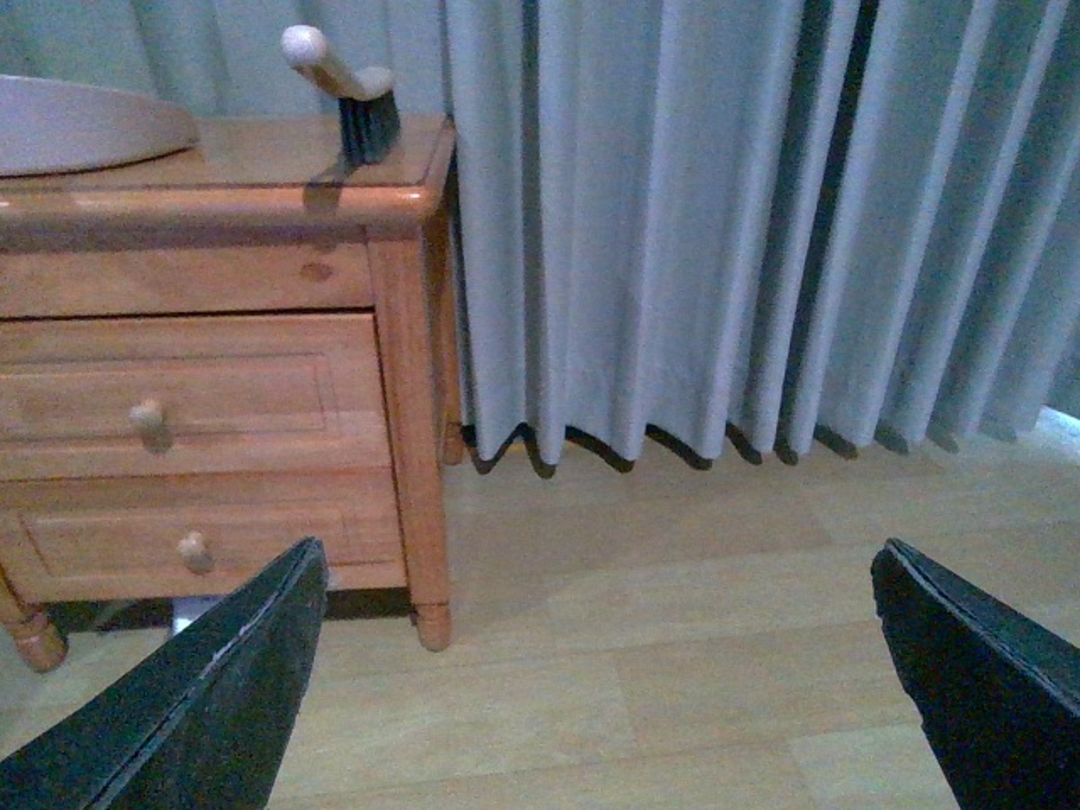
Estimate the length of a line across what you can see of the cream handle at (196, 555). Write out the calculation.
Real span ≈ 3.9 cm
Endpoints: (186, 535), (205, 573)
Span in the image = √((205 - 186)² + (573 - 535)²) = 42 px
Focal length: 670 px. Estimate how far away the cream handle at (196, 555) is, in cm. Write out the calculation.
Distance = focal length × real span / span in the image = 670 × 3.9 / 42 = 62.2 cm
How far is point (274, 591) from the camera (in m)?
0.086
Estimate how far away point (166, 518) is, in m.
0.608
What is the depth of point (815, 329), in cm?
90.3
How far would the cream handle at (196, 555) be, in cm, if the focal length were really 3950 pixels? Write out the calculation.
Distance = focal length × real span / span in the image = 3950 × 3.9 / 42 = 366.8 cm
